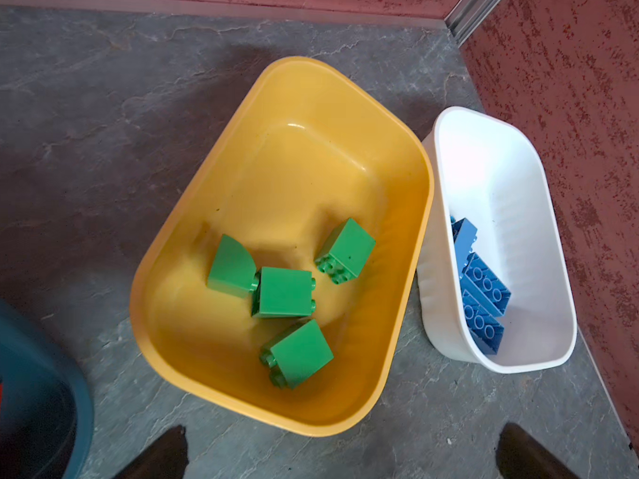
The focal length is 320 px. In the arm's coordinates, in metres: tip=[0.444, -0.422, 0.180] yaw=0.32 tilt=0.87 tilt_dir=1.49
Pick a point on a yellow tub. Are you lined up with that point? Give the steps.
Yellow tub: at (313, 160)
Spot straight below the gripper: (265, 411)
Gap right in the image ≈ 0.043 m
Gap up in the image ≈ 0.201 m
Image right, in the arm's axes = (cos(yaw), sin(yaw)) = (cos(0.32), sin(0.32)) = (0.949, 0.315)
Image up, in the arm's axes = (-sin(yaw), cos(yaw)) = (-0.315, 0.949)
Move = gap right × image right + gap up × image up = 0.043 × (0.949, 0.315) + 0.201 × (-0.315, 0.949) = (-0.023, 0.204) m
Target = tip + move = (0.444, -0.422) + (-0.023, 0.204) = (0.421, -0.218) m
Distance to move = √((-0.023)² + 0.204²) = 0.205 m
Lined up (within 0.02 m)? 0.205 ≥ 0.02, so no
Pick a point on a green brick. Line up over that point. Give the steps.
Green brick: at (297, 353)
Spot straight below the gripper: (265, 411)
Gap right in the image ≈ 0.027 m
Gap up in the image ≈ 0.032 m
Image right, in the arm's axes = (cos(yaw), sin(yaw)) = (cos(0.32), sin(0.32)) = (0.949, 0.315)
Image up, in the arm's axes = (-sin(yaw), cos(yaw)) = (-0.315, 0.949)
Move = gap right × image right + gap up × image up = 0.027 × (0.949, 0.315) + 0.032 × (-0.315, 0.949) = (0.016, 0.039) m
Target = tip + move = (0.444, -0.422) + (0.016, 0.039) = (0.460, -0.383) m
Distance to move = √(0.016² + 0.039²) = 0.042 m
Lined up before the move (within 0.02 m)? 0.042 ≥ 0.02, so no
